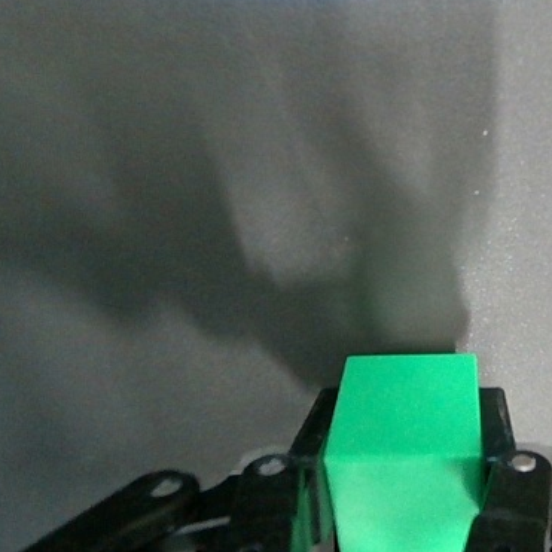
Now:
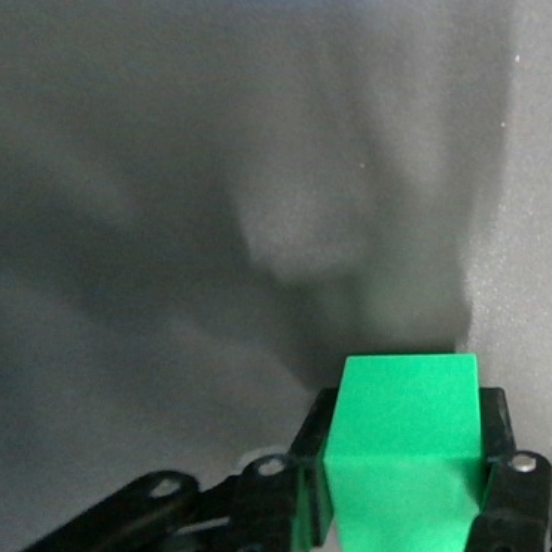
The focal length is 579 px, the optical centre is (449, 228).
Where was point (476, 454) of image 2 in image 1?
moved
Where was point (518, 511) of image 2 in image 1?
on the gripper
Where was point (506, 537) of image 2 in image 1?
on the gripper
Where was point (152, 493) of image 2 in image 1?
on the gripper
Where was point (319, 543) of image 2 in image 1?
on the gripper
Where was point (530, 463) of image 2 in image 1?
on the gripper
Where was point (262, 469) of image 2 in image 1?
on the gripper
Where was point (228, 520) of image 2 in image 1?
on the gripper
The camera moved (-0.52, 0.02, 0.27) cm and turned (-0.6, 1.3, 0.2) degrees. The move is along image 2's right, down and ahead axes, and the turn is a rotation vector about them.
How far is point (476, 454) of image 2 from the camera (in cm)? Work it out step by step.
Match in image 1: it moved, so can't triangulate
Depth: about 12.5 cm
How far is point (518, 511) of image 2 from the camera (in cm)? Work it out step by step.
Match in image 1: it moves with the camera, so can't triangulate
Depth: about 9.6 cm
